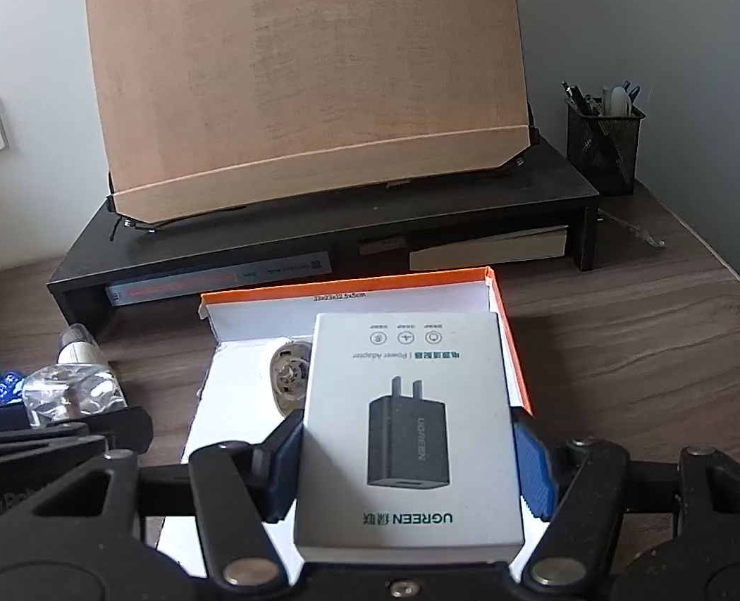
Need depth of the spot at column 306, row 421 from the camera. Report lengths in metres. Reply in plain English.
The range from the camera to the spot at column 306, row 421 is 0.127 metres.
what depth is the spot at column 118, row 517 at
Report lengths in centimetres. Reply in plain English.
The estimated depth of the spot at column 118, row 517 from the camera is 6.9 centimetres.
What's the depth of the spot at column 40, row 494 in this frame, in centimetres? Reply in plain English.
Seen from the camera, the spot at column 40, row 494 lies at a depth of 7.0 centimetres.
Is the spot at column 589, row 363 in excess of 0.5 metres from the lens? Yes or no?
no
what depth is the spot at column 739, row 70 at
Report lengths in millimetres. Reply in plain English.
The spot at column 739, row 70 has a depth from the camera of 536 millimetres.
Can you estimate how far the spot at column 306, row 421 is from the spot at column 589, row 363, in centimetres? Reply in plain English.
Measured point to point, the spot at column 589, row 363 and the spot at column 306, row 421 are 28.7 centimetres apart.
